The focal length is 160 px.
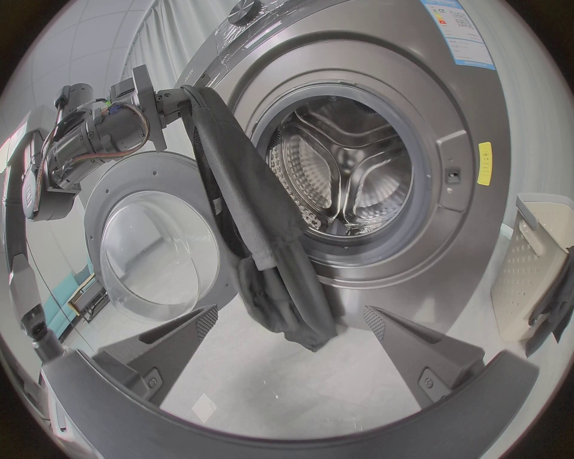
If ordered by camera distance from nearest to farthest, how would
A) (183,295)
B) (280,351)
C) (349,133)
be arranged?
(183,295), (349,133), (280,351)

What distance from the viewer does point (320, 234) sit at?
0.398 metres

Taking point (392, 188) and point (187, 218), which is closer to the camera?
point (187, 218)

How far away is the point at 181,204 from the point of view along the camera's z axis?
29.2cm

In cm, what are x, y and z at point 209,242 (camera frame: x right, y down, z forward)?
(-18.3, 3.1, 33.8)

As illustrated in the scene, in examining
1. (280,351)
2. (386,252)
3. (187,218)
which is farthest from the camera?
(280,351)

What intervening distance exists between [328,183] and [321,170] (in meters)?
0.055

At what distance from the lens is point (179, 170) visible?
271 mm

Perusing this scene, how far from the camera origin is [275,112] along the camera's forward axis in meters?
0.210

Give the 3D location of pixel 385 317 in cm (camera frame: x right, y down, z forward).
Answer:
(5.6, 5.1, 7.3)

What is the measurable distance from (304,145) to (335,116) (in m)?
0.151

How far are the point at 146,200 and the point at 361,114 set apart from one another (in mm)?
600

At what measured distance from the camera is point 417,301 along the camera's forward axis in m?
0.258

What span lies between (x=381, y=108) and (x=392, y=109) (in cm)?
1.4

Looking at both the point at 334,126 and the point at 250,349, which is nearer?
the point at 334,126

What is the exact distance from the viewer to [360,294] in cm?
33.1

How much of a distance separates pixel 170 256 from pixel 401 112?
0.509 m

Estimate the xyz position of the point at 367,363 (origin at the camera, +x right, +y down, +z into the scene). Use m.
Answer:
(0.232, 0.395, 0.337)

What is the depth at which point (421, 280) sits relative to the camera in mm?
231

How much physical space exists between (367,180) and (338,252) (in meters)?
0.289

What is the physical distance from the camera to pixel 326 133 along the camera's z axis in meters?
0.447

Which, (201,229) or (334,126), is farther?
(334,126)

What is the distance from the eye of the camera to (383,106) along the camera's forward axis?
141mm
